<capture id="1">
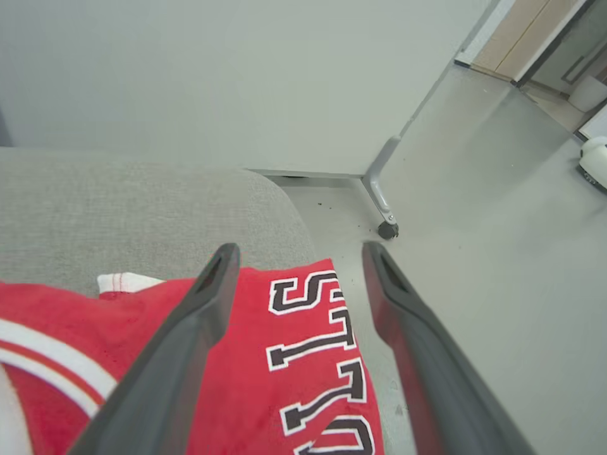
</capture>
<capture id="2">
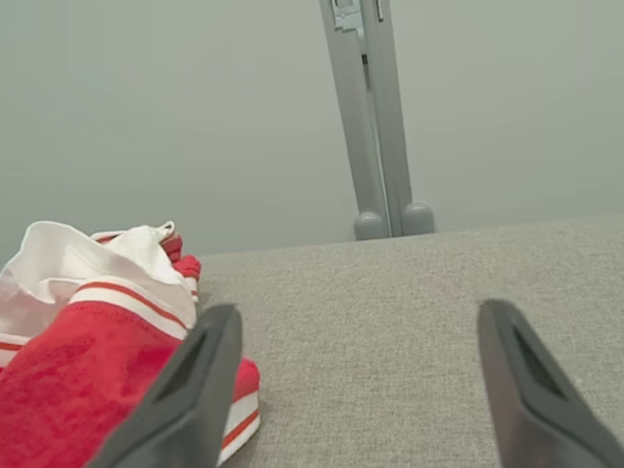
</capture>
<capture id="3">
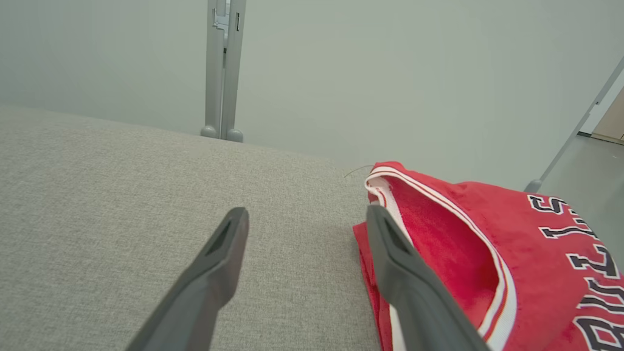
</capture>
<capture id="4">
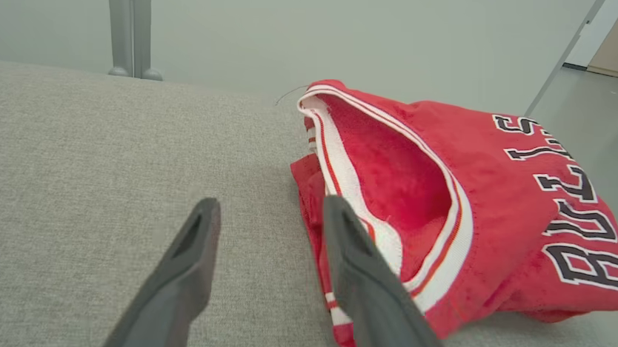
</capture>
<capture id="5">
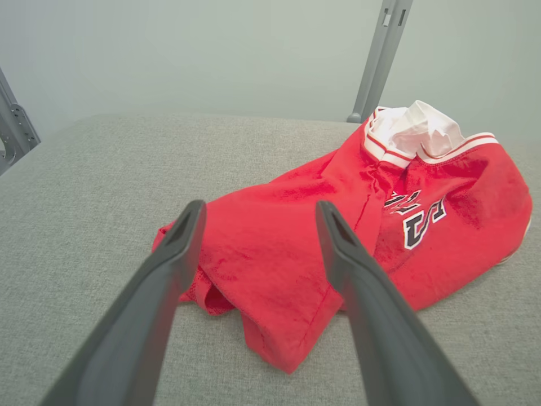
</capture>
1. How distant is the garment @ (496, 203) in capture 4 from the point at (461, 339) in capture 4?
~3.3 inches
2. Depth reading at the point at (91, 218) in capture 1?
I'd estimate 9.5 inches.
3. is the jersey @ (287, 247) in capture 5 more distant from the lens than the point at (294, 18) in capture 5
no
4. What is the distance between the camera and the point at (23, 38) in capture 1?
It's about 15.5 inches away.
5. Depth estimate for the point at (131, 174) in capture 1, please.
That's 11.2 inches.
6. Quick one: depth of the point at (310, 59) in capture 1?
Maybe 22.4 inches.
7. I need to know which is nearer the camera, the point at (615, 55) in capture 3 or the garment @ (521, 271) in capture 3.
It's the garment @ (521, 271) in capture 3.
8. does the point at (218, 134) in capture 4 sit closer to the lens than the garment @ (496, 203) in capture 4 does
no
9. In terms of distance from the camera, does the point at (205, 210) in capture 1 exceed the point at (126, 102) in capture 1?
no
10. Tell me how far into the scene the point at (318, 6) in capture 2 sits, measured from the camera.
The camera is 24.0 inches from the point at (318, 6) in capture 2.
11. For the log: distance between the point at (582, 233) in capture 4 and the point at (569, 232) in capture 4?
Estimated: 0.4 inches.
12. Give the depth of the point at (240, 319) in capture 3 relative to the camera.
It's roughly 7.5 inches from the lens.
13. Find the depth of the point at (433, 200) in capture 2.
Maybe 27.2 inches.
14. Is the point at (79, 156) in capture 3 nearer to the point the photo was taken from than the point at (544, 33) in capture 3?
yes
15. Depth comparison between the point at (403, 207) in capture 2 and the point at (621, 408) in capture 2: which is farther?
Looks like the point at (403, 207) in capture 2.
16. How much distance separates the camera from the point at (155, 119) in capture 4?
Looks like 12.1 inches.
